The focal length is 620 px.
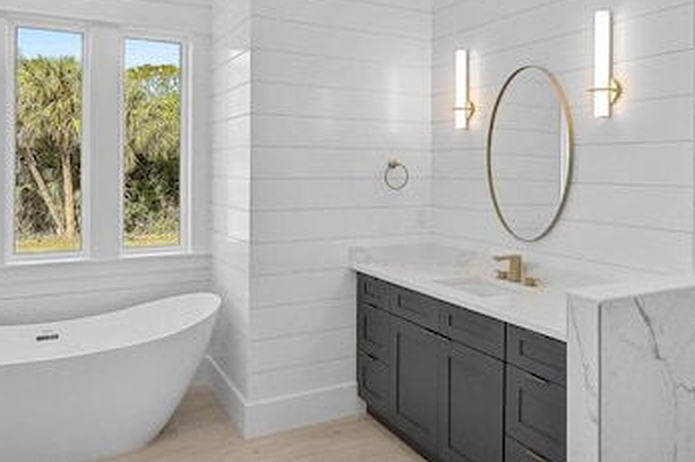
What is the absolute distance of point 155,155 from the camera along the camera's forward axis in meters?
4.12

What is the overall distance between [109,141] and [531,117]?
2.58 m

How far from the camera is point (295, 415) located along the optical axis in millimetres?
3587

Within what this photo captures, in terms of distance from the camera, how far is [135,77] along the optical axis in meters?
4.02

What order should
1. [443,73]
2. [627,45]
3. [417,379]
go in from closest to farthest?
[627,45], [417,379], [443,73]

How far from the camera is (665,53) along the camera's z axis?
2325 millimetres

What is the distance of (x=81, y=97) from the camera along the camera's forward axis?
3899 millimetres

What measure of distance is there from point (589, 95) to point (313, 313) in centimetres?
190

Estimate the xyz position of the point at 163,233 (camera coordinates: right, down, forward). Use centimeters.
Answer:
(-120, 0, 419)

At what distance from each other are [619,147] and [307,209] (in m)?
1.70

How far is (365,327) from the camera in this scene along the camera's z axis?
11.9 ft

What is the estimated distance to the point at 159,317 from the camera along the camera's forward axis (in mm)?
3875

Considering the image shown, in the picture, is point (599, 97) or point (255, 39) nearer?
point (599, 97)

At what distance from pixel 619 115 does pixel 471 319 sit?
1.08m

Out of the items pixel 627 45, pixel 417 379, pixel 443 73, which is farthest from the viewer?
pixel 443 73

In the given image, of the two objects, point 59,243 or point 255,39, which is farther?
point 59,243

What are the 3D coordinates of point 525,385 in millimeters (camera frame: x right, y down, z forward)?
(690, 586, 2402)

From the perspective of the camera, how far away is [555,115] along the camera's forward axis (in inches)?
113

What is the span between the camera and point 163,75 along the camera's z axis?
410cm

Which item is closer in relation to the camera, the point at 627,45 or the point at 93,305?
the point at 627,45

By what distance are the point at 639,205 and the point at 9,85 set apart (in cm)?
347

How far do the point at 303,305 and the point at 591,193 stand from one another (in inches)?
66.5

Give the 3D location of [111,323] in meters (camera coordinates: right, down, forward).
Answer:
(-1.39, 0.53, 3.85)
